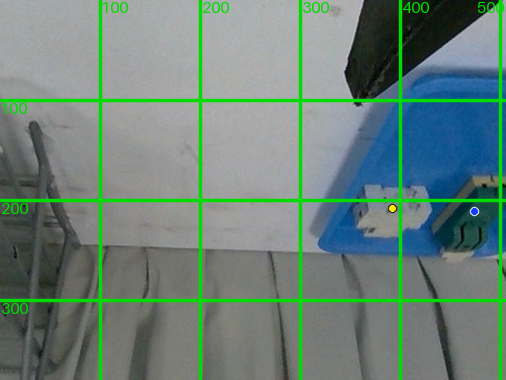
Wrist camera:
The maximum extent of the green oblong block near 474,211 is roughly twelve centimetres.
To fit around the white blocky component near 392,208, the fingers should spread nine centimetres.
